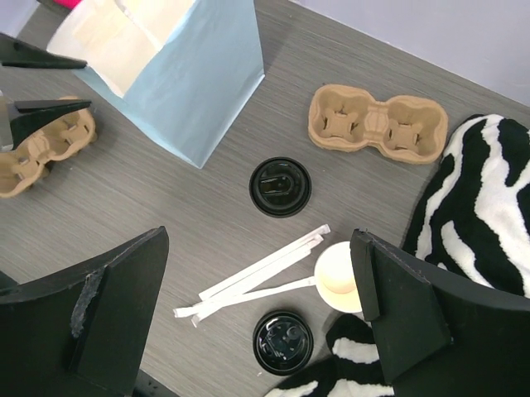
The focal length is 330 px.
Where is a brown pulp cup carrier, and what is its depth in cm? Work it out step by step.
Pixel: (406, 126)
Endpoints: (309, 112), (445, 135)
Size in the image = √((445 − 309)² + (135 − 112)²) = 138 px
Physical size ≈ 21.4 cm
Distance = focal length × physical size ÷ size in the image = 330 × 21.4 ÷ 138 = 51.2 cm
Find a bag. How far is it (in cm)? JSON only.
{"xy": [177, 64], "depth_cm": 36.0}
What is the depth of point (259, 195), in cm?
45.0
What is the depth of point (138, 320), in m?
0.116
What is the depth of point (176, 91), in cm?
38.9
